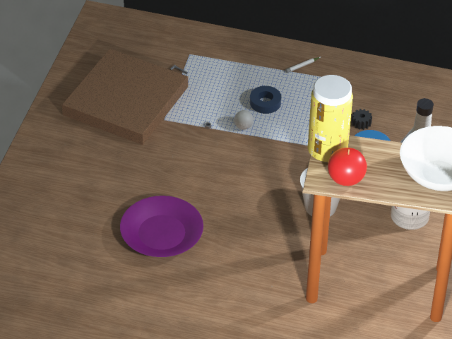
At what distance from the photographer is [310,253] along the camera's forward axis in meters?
2.988

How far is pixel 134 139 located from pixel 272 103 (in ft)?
0.991

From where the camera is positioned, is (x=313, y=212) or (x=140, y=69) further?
(x=140, y=69)

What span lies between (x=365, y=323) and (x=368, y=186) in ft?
1.017

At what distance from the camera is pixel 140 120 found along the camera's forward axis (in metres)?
3.373

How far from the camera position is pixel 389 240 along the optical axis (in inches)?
125.75

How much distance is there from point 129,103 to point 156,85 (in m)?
0.078

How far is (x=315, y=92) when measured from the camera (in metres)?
2.818

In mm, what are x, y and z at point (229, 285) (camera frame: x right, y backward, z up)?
(7, -3108, -219)

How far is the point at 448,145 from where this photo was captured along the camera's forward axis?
291.9 cm

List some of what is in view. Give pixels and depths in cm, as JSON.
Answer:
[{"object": "pen", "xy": [301, 64], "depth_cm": 353.4}, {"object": "gear", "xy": [361, 119], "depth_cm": 340.0}]

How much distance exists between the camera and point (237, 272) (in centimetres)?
313.1

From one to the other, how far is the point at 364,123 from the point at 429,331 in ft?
1.773

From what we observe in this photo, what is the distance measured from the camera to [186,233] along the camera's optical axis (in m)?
3.193

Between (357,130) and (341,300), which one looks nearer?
(341,300)

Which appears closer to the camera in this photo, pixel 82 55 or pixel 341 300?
pixel 341 300

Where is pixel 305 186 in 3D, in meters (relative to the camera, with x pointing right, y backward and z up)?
(0.138, -2.870, -0.030)

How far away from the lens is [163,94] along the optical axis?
3.427m
